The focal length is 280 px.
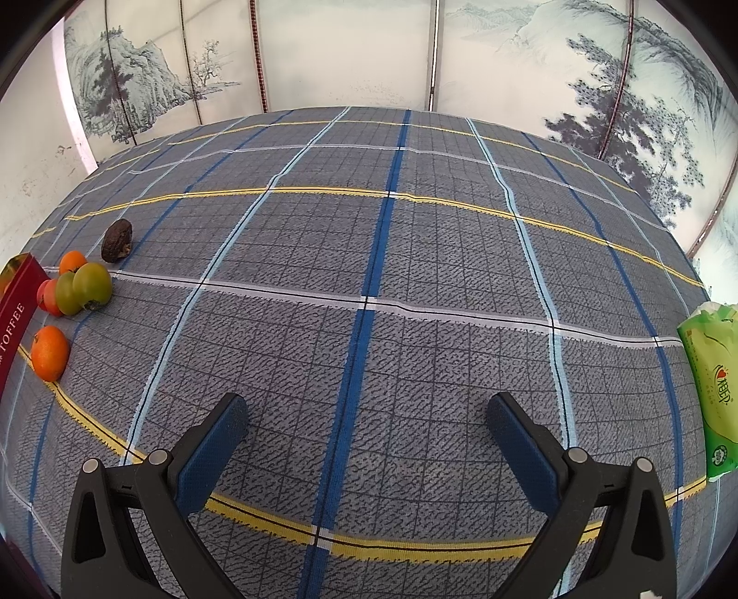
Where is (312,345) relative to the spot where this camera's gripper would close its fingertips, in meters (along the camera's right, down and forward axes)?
(-0.027, -0.021, 0.002)

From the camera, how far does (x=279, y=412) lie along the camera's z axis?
112 millimetres

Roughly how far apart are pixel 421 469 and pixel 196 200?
0.28 meters

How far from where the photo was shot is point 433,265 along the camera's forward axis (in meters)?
0.16

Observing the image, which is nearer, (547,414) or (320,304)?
(547,414)

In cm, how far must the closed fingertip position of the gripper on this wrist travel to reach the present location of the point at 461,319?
5.8

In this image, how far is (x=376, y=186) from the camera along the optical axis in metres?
0.21

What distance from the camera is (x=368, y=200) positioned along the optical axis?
0.665 ft

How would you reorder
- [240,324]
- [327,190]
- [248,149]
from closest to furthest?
[240,324]
[327,190]
[248,149]

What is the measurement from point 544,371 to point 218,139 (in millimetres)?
491

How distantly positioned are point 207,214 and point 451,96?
0.71m

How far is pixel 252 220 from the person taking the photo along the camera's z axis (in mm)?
192

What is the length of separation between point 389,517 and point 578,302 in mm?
162

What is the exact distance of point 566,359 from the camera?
12.3 cm

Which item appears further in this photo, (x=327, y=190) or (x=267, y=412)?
(x=327, y=190)

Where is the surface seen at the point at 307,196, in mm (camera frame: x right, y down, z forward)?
(-47, -93, 209)

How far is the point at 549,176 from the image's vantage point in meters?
0.26

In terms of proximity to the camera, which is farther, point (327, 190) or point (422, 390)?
point (327, 190)

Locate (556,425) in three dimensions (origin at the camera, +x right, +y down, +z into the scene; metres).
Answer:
(0.088, 0.052, 0.103)

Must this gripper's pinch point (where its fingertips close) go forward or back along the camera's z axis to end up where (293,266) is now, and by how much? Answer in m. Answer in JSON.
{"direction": "forward", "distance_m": 0.033}

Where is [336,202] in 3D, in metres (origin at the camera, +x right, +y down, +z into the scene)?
(-0.023, -0.083, 0.201)

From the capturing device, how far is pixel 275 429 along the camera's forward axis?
10.7 centimetres

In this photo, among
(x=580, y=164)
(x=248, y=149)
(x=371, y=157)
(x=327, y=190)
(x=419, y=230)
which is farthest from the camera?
(x=580, y=164)

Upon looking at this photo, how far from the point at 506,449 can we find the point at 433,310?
0.08m

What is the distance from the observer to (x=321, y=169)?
9.35 inches

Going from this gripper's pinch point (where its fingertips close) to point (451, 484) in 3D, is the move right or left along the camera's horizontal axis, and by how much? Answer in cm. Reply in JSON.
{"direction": "right", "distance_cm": 3.2}

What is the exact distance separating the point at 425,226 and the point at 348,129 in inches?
9.25
